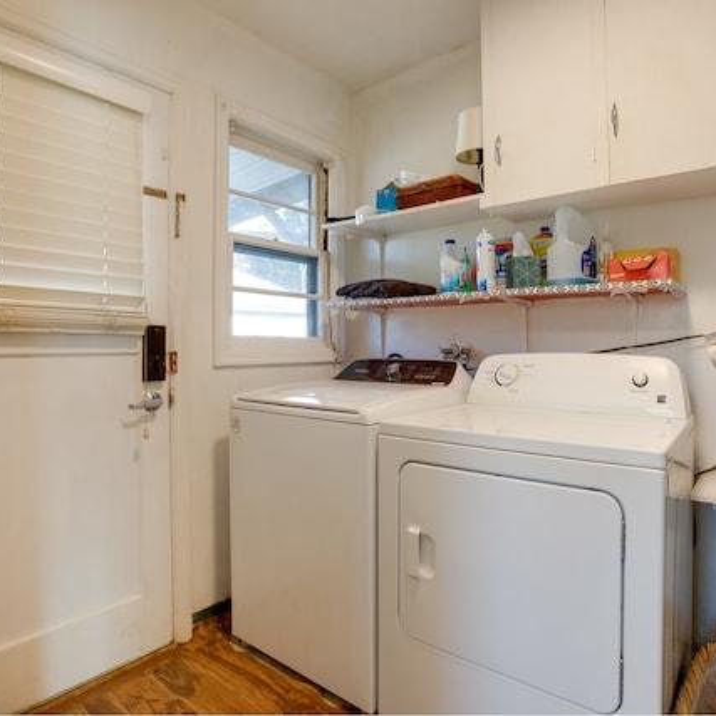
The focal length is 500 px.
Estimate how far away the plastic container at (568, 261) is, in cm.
180.0
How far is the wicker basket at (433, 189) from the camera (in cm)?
210.2
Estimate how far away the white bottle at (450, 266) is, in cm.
215.0
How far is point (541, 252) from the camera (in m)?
1.958
